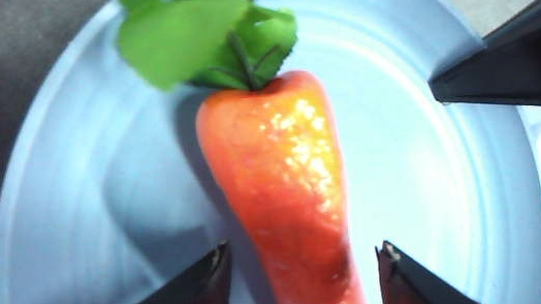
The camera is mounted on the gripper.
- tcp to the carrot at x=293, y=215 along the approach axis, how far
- approximately 1.8 centimetres
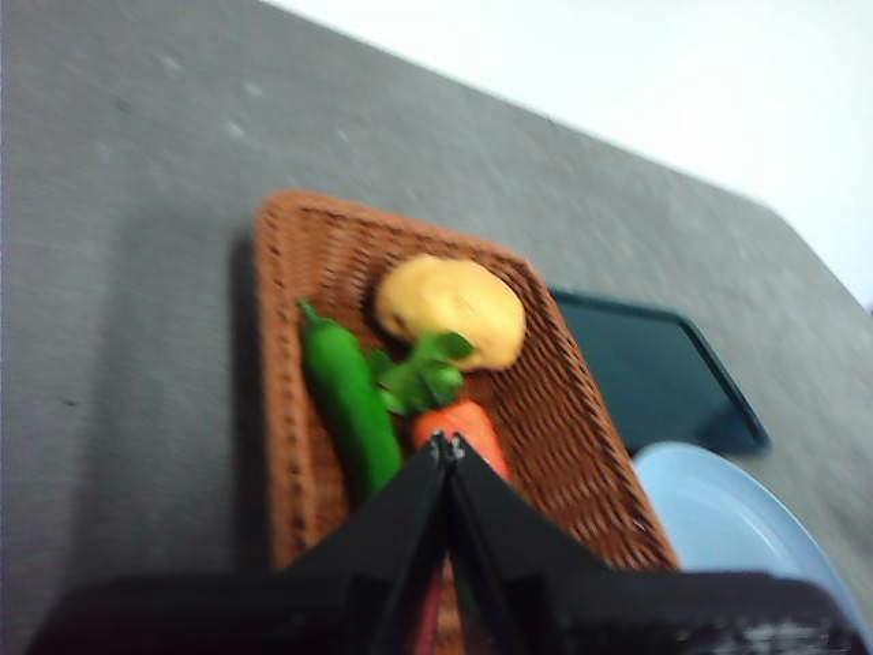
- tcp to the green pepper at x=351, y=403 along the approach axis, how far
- approximately 15.0 centimetres
